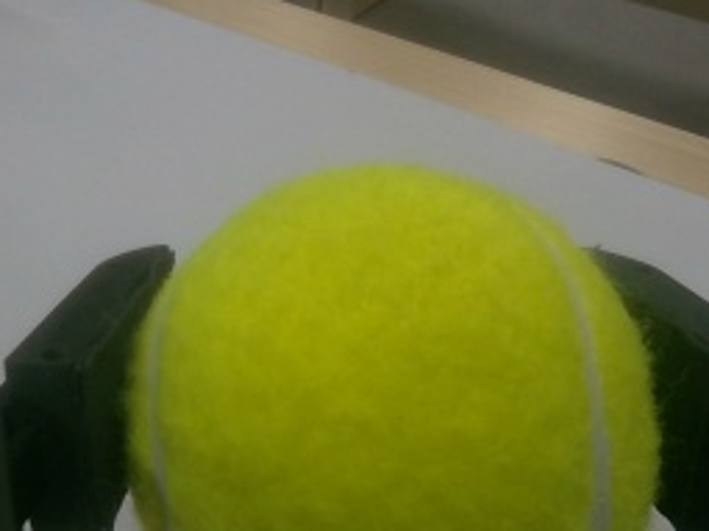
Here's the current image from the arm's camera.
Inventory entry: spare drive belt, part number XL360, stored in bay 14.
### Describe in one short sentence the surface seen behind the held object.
It is a plain, pale grey or white surface with a light wood-coloured edge.

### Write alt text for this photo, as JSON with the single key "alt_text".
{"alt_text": "A bright yellow tennis ball between two dark gripper fingers, with a pale surface behind it."}

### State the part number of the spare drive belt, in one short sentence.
The part number of the spare drive belt is XL360.

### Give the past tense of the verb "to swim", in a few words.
It is "swam".

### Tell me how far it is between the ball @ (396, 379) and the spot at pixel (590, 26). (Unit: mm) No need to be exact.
2304 mm

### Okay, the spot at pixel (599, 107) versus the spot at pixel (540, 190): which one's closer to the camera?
the spot at pixel (540, 190)

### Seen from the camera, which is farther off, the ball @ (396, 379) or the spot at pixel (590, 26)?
the spot at pixel (590, 26)

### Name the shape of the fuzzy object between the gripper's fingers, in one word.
Sphere

